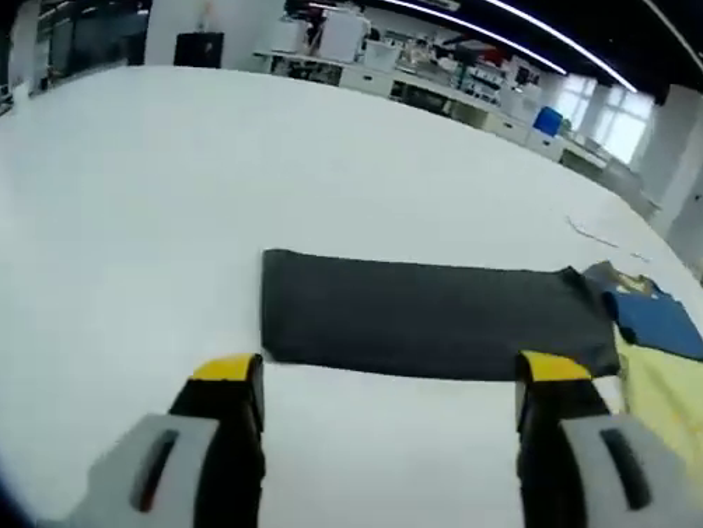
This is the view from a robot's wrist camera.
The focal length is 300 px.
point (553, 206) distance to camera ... 18 inches
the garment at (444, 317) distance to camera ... 8 inches
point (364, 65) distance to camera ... 75 inches
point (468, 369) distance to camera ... 7 inches
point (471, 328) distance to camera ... 8 inches
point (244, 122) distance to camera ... 17 inches
